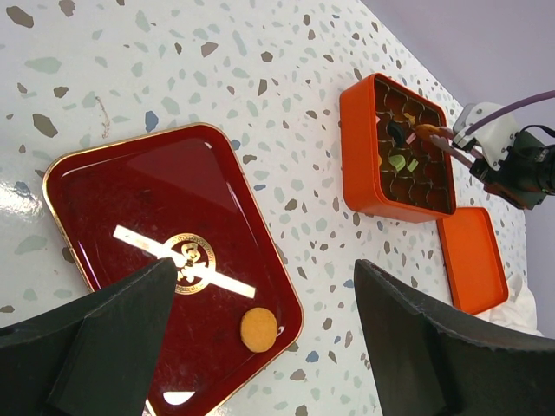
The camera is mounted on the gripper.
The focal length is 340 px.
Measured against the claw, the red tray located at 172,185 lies left.
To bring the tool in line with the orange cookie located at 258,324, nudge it left.
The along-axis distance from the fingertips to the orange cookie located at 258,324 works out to 6 centimetres.
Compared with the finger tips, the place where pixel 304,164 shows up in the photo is higher.
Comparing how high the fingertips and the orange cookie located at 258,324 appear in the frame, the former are higher.
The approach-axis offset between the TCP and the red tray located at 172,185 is 15 centimetres.
